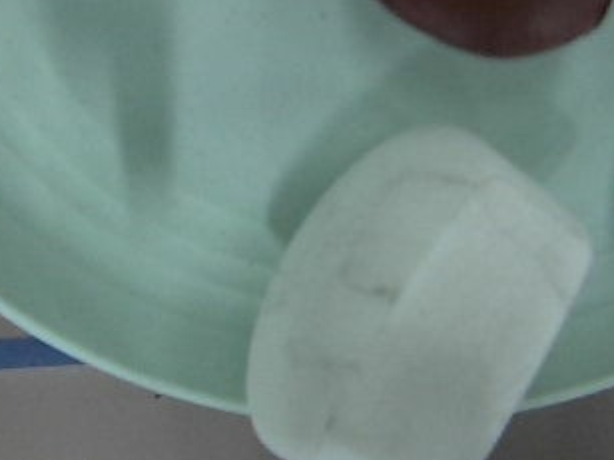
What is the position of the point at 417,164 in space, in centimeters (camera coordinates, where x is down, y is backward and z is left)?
(-1.1, -15.6, -1.9)

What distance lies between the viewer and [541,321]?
6.13 inches

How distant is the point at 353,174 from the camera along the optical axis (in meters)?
0.17

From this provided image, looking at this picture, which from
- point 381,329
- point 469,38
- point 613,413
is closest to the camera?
point 469,38

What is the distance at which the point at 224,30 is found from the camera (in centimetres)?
15.6

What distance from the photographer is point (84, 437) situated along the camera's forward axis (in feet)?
0.74

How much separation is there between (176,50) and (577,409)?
141 mm

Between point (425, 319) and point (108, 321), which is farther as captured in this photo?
point (108, 321)

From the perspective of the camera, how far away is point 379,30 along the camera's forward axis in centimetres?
15.9

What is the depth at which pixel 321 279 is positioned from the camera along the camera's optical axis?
0.16 metres

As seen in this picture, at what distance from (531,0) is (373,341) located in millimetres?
58

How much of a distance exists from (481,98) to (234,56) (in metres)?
0.05

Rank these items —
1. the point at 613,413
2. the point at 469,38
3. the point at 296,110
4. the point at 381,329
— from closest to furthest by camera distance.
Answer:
the point at 469,38 < the point at 381,329 < the point at 296,110 < the point at 613,413

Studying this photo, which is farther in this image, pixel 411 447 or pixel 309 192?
pixel 309 192

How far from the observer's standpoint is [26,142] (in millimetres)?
159

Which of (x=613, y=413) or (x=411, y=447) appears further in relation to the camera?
(x=613, y=413)

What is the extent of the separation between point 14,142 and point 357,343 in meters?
0.07

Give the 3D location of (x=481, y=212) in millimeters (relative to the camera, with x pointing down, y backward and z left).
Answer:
(-3, -149, -28)

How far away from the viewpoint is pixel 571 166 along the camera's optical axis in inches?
7.18

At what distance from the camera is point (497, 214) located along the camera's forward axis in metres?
0.15

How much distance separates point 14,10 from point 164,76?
27mm

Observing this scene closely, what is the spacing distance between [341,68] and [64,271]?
6.2cm

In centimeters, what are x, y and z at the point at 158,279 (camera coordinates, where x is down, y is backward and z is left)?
(0.9, -17.8, 2.8)
